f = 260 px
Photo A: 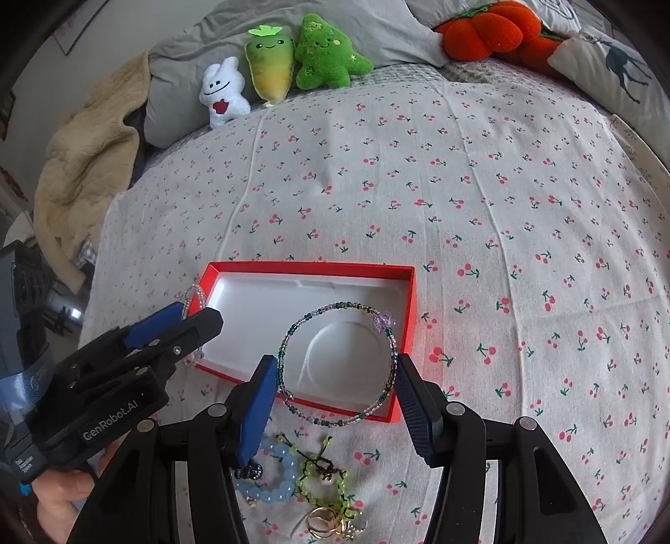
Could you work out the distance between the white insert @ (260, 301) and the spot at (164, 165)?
45.7 centimetres
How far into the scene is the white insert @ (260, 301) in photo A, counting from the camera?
20.2 centimetres
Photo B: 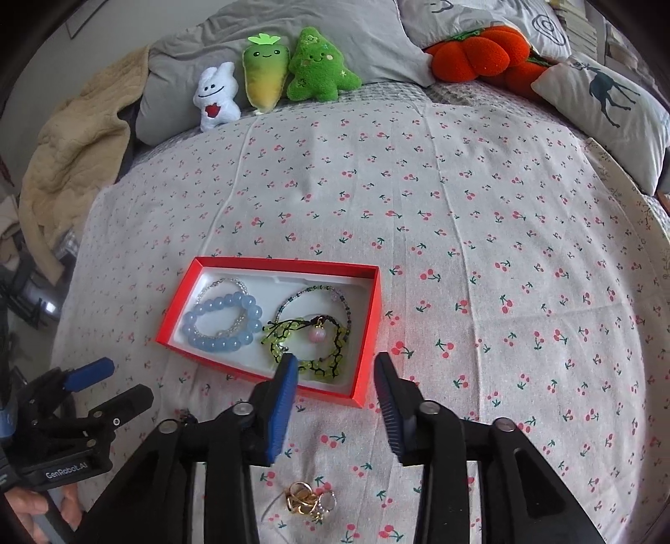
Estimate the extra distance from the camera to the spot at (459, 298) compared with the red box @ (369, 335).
5.0 centimetres
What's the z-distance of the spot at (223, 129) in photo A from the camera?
38.2 centimetres
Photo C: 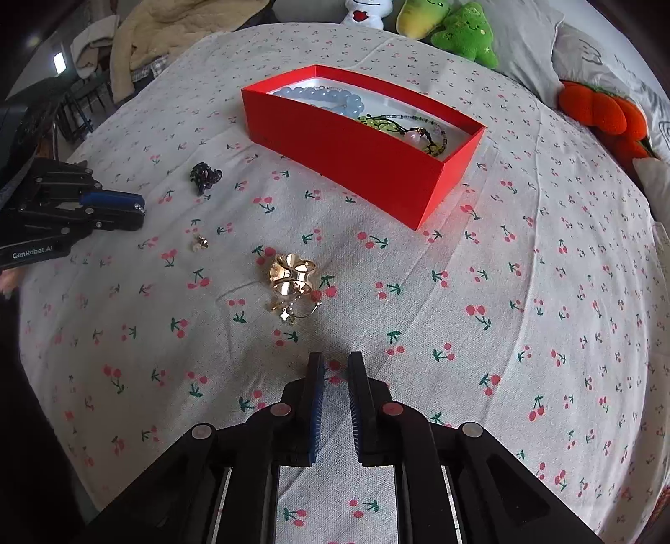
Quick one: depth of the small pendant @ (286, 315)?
13.3 centimetres
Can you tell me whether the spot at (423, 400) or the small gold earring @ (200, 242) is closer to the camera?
The spot at (423, 400)
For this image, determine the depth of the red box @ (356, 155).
14.4 centimetres
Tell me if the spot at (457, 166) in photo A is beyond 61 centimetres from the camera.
No
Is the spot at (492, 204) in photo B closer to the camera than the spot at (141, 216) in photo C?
No
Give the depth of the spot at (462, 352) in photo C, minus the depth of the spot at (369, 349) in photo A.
-3.0 centimetres
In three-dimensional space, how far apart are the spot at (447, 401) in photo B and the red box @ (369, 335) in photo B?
8.5 centimetres
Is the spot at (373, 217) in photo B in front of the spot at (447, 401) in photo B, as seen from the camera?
No
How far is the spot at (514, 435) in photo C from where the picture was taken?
10.8 centimetres
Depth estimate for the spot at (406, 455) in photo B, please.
6.7 centimetres
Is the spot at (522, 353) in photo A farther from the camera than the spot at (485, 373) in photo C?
Yes
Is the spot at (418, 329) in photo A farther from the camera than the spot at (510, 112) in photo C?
No
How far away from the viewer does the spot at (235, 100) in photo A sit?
43.2 centimetres
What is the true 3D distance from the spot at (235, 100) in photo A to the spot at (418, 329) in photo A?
60.6 centimetres
